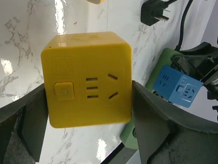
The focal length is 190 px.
1. Tell me the gap between the fingertips and the yellow cube socket at pixel x=87, y=84.
30 mm
